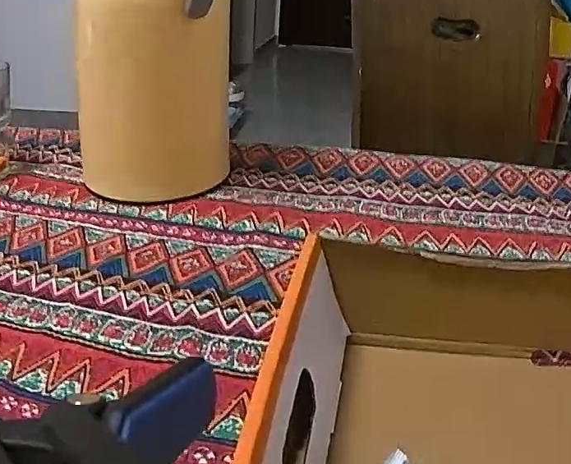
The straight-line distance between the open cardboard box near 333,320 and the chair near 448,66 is 85 cm.
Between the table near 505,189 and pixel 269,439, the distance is 42 cm.
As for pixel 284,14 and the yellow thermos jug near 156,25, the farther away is pixel 284,14.
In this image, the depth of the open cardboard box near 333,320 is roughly 33 cm.
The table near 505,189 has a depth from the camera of 55 cm.
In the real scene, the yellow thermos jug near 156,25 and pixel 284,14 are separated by 443 cm, point to point.
